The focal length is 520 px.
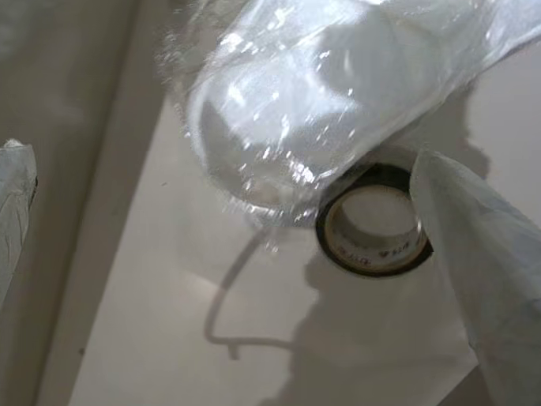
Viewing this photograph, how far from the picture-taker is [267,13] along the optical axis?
239mm

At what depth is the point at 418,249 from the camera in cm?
30.0

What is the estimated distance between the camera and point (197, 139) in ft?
0.886

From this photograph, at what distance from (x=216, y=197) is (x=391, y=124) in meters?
0.122

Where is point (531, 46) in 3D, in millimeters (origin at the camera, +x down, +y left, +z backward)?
(-72, -118, -258)

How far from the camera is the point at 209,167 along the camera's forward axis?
27.4 centimetres

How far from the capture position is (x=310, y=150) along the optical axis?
0.256 metres

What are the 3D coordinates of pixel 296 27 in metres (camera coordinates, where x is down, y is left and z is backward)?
(-0.079, -0.011, -0.235)

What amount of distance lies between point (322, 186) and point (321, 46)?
0.075 metres

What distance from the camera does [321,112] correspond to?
24.6 centimetres

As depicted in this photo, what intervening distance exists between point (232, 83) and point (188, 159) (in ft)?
0.258

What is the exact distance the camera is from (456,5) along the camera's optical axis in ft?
0.717

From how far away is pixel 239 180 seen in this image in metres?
0.272

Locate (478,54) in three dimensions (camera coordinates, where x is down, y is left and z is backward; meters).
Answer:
(-0.063, -0.086, -0.233)

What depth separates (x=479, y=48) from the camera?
0.760 ft
